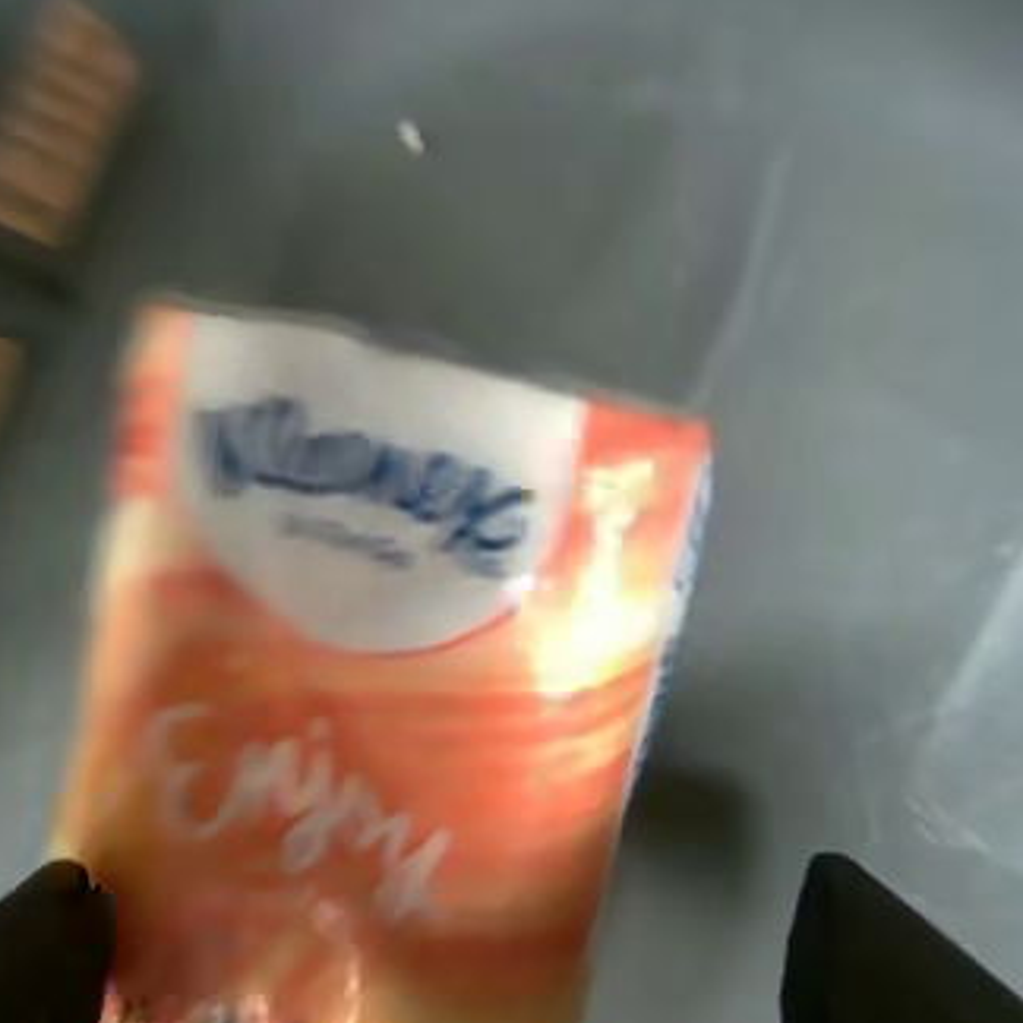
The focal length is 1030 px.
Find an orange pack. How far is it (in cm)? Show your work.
Location: (402, 525)
Edge pixels: (86, 683), (625, 791)
Size in the image = sqrt((625 - 86)^2 + (791 - 683)^2) = 550 px
Actual size: about 4.5 cm
Depth = focal length * actual size / size in the image = 1030 * 4.5 / 550 = 8.4 cm
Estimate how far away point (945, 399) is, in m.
0.10
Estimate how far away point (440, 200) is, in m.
0.11
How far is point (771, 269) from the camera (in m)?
0.10
